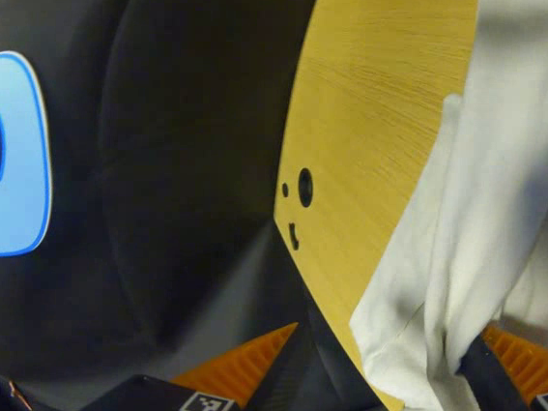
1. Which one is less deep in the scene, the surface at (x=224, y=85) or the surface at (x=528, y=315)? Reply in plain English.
The surface at (x=528, y=315) is the nearer one.
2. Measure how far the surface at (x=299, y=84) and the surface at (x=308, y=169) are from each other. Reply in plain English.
approx 17.0 cm
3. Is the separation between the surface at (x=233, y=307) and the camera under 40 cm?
No.
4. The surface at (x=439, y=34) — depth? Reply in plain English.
Roughly 16.8 cm.
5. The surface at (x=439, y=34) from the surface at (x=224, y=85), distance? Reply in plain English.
~34.8 cm
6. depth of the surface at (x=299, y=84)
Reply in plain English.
Approximately 47.1 cm.
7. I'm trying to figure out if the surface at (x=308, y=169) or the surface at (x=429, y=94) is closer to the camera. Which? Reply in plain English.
The surface at (x=429, y=94) is closer.
